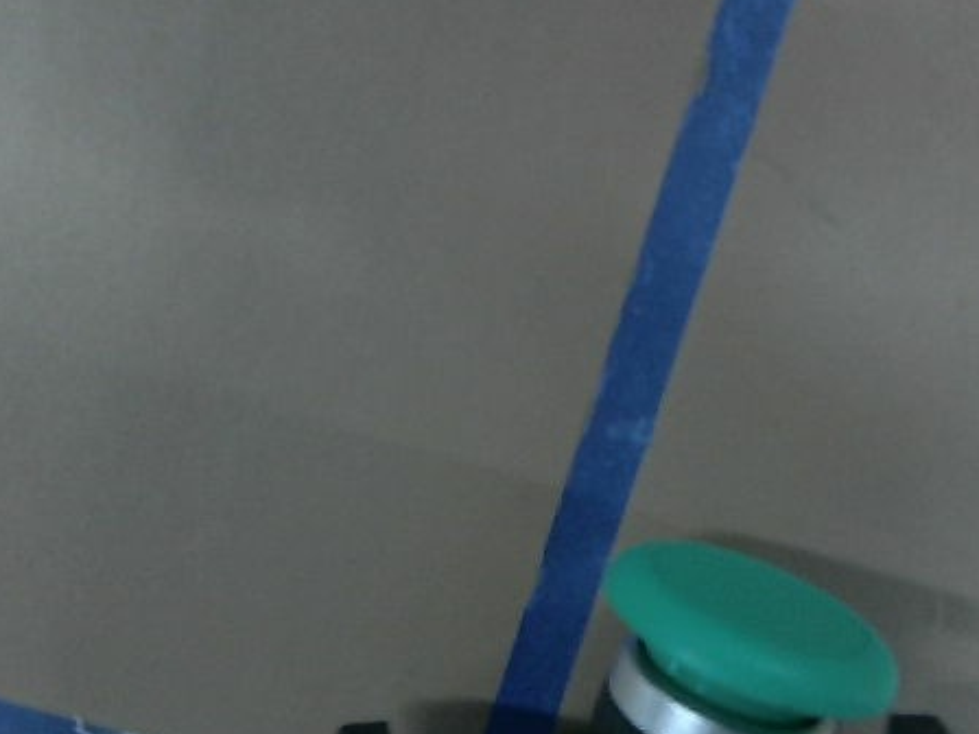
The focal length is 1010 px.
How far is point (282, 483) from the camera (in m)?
0.16
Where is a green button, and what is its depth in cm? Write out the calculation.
Position in the image: (755, 643)
Edges: (607, 582), (893, 696)
Apparent size = √((893 - 607)² + (696 - 582)²) = 308 px
Physical size ≈ 4.3 cm
Depth = focal length · physical size / apparent size = 1010 · 4.3 / 308 = 14.1 cm
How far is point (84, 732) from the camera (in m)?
0.17
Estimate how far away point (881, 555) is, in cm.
16.6
